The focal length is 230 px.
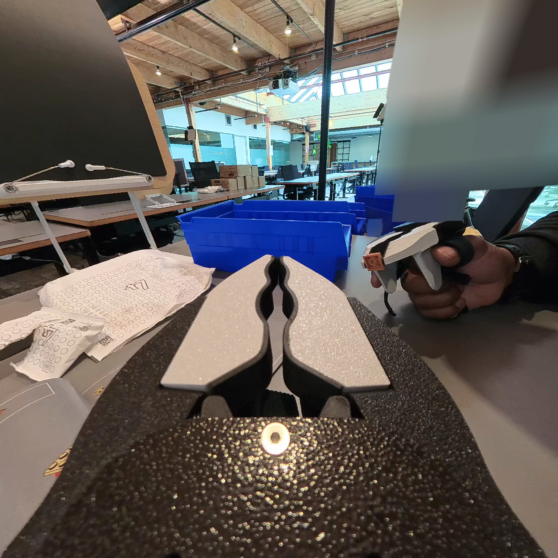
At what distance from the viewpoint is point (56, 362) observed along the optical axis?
8.98 inches

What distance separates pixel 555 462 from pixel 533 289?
217mm

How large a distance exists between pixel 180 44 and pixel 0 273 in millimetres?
6210

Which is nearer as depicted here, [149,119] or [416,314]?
[416,314]

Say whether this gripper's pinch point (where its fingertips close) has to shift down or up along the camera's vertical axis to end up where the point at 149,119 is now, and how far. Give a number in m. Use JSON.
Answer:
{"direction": "up", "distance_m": 0.309}

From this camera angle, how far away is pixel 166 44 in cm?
488.7

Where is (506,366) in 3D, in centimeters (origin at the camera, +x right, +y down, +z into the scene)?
(21.5, 8.2, 22.0)

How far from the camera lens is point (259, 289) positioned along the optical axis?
0.098m

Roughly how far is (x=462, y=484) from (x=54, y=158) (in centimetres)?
53.9

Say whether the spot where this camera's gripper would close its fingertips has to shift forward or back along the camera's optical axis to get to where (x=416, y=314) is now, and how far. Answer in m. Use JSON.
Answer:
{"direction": "forward", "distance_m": 0.157}

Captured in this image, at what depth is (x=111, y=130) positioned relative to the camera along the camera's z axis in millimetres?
416

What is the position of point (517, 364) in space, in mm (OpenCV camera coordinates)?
(226, 81, 222)

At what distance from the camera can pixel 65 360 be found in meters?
0.230

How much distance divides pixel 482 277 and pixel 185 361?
1.012ft

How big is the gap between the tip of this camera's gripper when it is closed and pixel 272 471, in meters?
0.109

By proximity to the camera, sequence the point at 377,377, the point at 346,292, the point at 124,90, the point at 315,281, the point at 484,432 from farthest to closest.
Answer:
the point at 124,90
the point at 346,292
the point at 484,432
the point at 315,281
the point at 377,377

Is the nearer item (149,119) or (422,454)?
(422,454)

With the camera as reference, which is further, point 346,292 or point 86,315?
point 346,292

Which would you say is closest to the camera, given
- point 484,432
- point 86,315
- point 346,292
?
point 484,432

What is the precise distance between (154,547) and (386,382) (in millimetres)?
58

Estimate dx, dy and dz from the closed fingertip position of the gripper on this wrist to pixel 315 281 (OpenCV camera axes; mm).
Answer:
(17, 12, -39)

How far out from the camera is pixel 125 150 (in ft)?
1.421

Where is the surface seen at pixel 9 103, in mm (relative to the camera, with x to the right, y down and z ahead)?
(-372, -242, 323)

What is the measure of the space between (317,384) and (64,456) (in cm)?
15.7

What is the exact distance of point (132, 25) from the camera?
3.846 metres

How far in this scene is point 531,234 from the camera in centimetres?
29.5

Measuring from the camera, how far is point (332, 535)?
0.038 m
